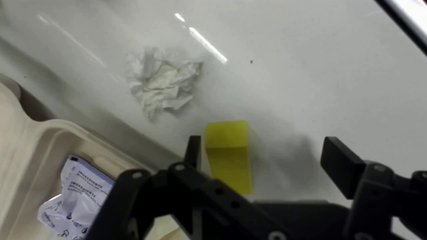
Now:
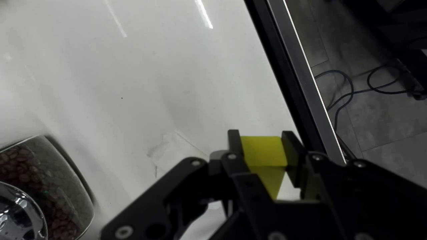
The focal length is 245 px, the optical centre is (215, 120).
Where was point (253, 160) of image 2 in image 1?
moved
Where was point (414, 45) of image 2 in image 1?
out of view
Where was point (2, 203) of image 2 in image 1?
out of view
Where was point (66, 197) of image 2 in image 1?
out of view
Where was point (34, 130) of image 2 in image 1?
out of view
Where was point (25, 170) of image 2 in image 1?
out of view
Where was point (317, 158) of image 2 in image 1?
on the gripper
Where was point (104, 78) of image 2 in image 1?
out of view
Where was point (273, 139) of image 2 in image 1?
moved
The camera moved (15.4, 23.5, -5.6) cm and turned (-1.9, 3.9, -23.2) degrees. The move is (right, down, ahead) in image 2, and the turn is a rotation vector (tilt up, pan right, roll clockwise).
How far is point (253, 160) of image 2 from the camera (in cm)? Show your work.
Match in image 1: it moved, so can't triangulate
Depth by eye ≈ 15.2 cm
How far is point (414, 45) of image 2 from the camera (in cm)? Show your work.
Match in image 1: out of view, so can't triangulate
Depth by eye ≈ 84.2 cm
